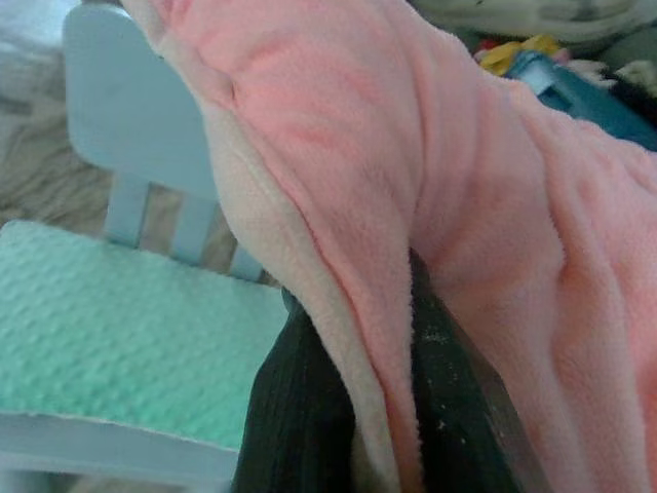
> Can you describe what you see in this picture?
Your dark gripper is holding a soft pink cloth with a cream edge, next to a pale blue chair-like piece with a mint green padded seat, with some clutter in the background.
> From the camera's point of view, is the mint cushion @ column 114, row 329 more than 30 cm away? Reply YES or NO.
YES
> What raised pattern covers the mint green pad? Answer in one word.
Dots
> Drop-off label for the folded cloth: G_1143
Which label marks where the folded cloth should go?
The folded cloth should go to G_1143.
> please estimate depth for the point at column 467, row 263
9.8 cm
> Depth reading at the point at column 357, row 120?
7.9 cm
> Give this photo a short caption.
Gripper holding a pink fleece
